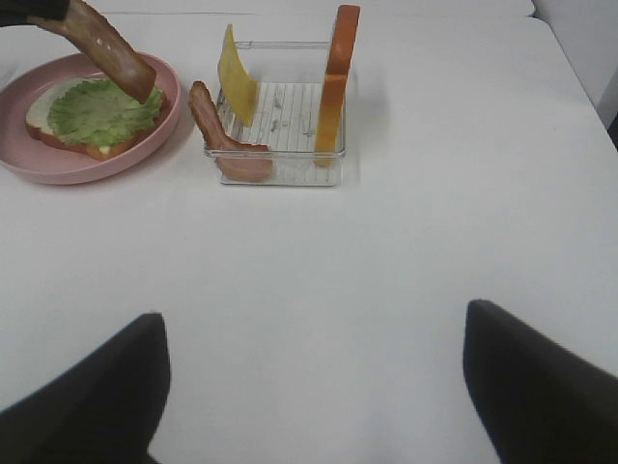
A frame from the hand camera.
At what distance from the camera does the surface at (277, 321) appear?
The scene depth at the surface at (277, 321) is 384 millimeters.
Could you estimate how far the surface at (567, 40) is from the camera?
The range from the camera to the surface at (567, 40) is 601 millimeters.
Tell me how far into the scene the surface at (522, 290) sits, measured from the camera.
Seen from the camera, the surface at (522, 290) lies at a depth of 399 millimeters.
